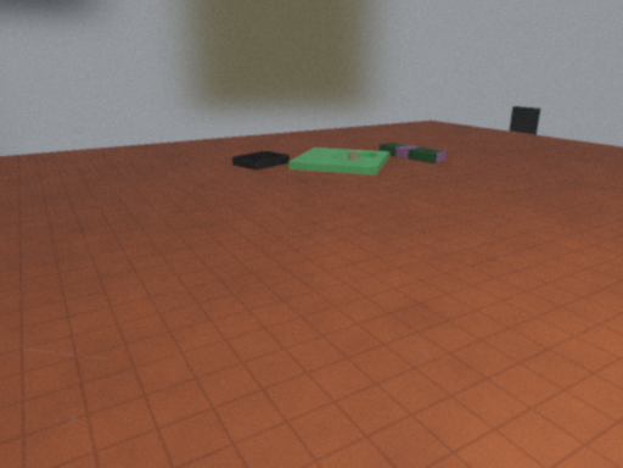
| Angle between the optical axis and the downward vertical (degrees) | 70 |
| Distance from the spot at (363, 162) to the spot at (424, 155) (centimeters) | 12.1 |
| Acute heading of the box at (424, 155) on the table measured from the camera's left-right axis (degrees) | 50 |
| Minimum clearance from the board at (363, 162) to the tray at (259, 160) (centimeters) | 1.5 |
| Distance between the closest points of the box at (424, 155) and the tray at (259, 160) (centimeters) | 17.4 |
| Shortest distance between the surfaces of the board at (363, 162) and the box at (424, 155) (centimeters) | 1.8 |
